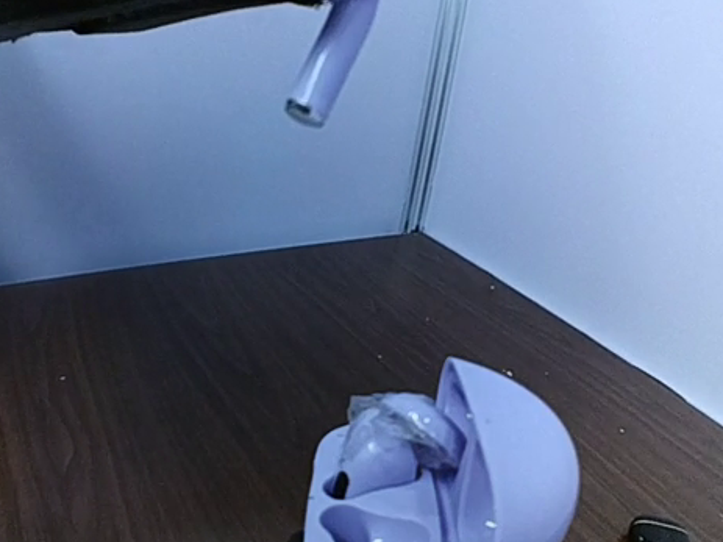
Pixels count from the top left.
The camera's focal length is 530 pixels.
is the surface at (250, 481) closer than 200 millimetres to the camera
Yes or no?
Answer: no
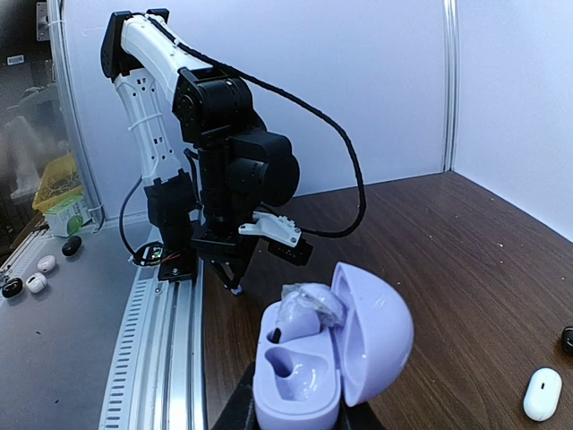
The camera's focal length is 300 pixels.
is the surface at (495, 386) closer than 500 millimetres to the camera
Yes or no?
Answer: yes
